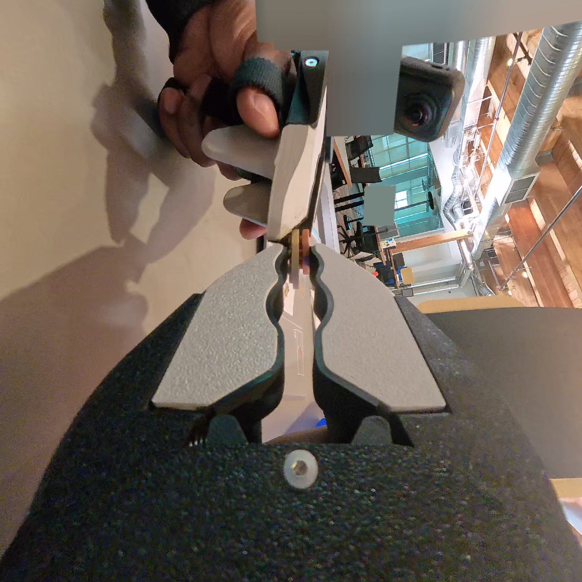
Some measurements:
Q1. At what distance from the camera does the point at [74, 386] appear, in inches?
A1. 5.3 in

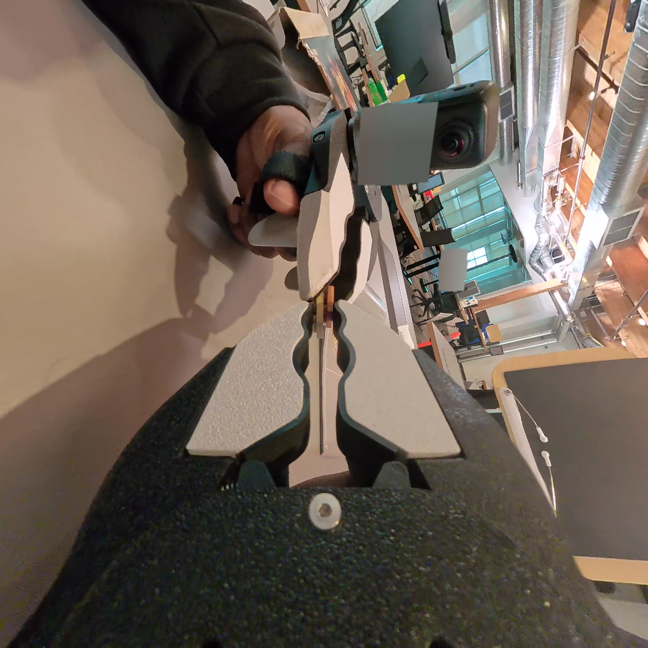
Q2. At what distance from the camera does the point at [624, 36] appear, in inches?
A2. 121.3 in

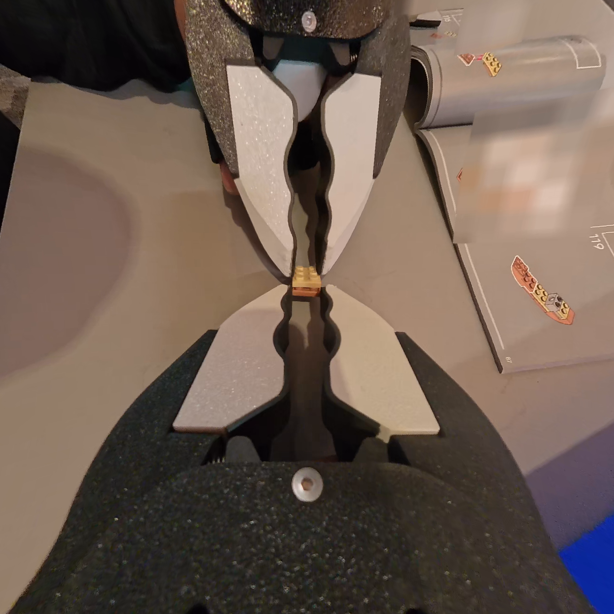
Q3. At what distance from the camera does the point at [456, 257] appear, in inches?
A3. 6.9 in

